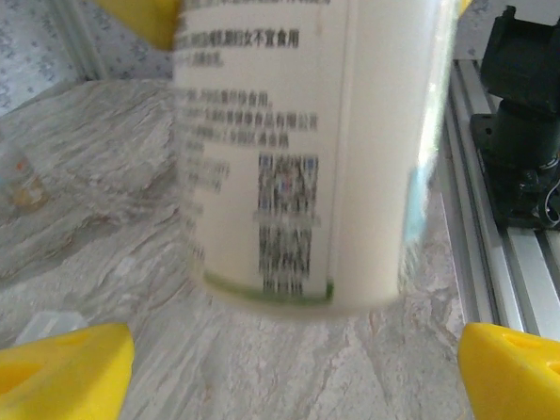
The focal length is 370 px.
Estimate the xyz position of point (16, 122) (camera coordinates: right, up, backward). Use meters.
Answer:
(-0.442, 0.146, -0.623)

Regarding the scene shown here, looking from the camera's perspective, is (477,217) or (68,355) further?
(477,217)

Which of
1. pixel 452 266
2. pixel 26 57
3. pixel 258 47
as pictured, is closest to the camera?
pixel 258 47

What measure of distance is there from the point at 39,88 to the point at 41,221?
44.8 cm

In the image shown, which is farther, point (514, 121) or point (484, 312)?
point (514, 121)

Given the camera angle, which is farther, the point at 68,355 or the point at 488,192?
the point at 488,192

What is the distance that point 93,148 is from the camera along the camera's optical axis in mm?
522

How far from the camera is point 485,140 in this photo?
0.407m

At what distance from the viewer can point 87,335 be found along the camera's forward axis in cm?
8.3

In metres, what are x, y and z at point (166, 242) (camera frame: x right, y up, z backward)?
(-0.109, -0.031, -0.359)

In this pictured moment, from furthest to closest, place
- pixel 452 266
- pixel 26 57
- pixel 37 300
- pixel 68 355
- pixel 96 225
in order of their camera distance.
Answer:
pixel 26 57
pixel 96 225
pixel 37 300
pixel 452 266
pixel 68 355

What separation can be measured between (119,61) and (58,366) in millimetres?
848

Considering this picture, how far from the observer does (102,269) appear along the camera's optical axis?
34.1cm

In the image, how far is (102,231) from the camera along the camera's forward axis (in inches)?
15.04

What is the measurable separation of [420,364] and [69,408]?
0.736ft

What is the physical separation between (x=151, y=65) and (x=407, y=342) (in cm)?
73.3

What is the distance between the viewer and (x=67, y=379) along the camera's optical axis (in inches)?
2.77

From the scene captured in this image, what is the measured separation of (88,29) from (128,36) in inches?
3.67

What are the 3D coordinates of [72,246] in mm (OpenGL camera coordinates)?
(-207, -36, -371)

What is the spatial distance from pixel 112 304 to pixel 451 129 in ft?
1.399

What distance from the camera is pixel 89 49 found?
0.776 meters

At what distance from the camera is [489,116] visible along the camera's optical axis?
0.452m

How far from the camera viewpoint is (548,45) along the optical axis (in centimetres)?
27.8
